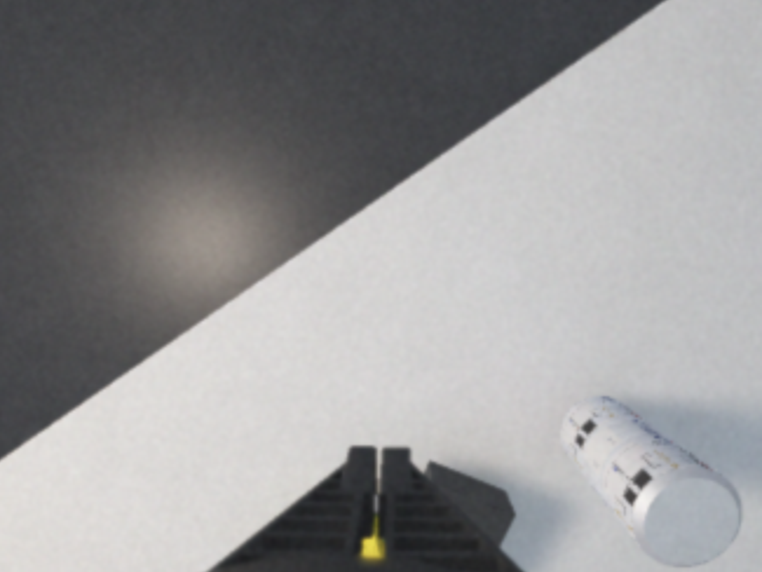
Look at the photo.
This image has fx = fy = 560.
Prompt: camera view, up or down, to get the fingers pointed at the can
Response: Down

Prompt: How far does the can sit to either side of the jaws?
Response: 127mm to the right

Prompt: what sideways move puts the gripper in line with the spot at (709, 455)?
Response: 228mm to the right

Prompt: The can: how far in front of the fingers, along the direction the hand points?
Response: 117mm

Prompt: How far should the end effector advance along its axis to be level with the spot at (709, 455)?
Response: 247mm

